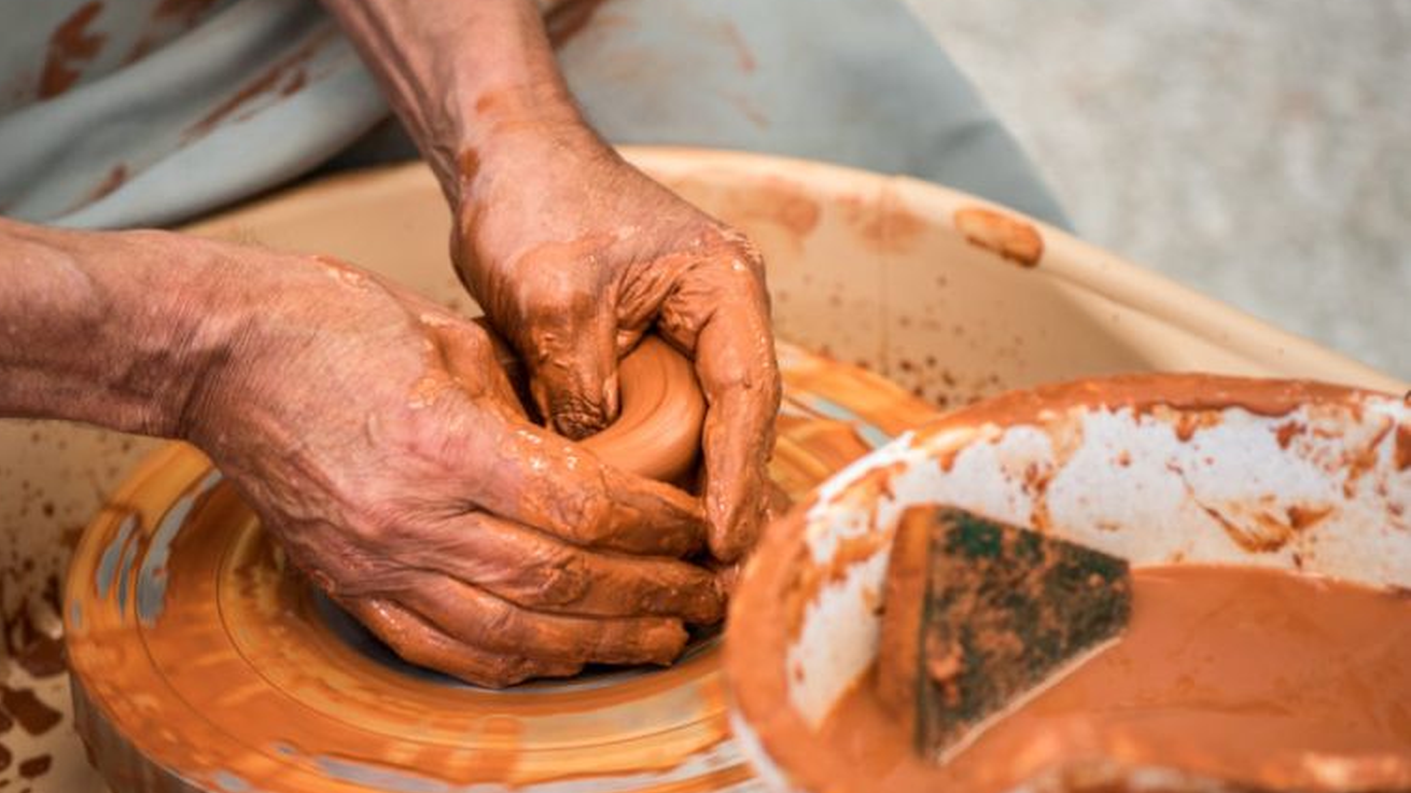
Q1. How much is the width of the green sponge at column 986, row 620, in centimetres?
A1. 7 cm.

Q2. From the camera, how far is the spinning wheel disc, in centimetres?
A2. 104 cm.

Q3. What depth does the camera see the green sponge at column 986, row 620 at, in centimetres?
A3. 87 cm.

